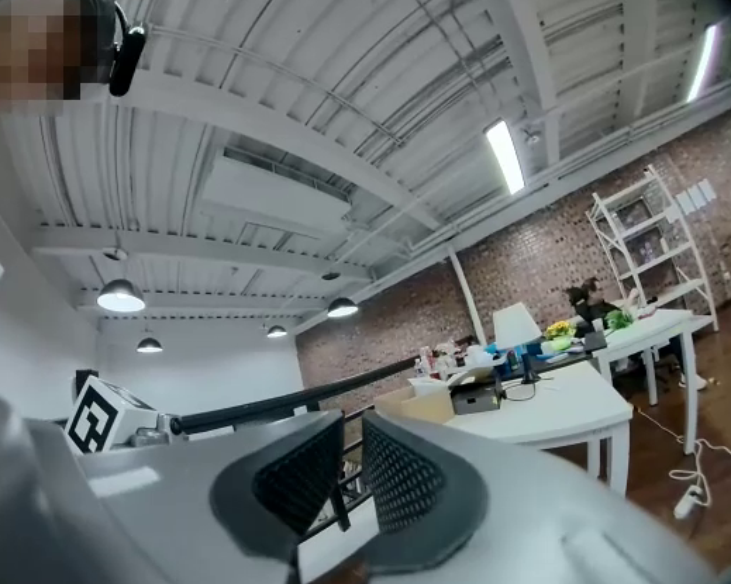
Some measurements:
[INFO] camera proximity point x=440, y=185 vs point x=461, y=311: point x=440, y=185
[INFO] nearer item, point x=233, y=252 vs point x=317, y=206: point x=317, y=206
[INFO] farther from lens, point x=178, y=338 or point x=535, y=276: point x=178, y=338
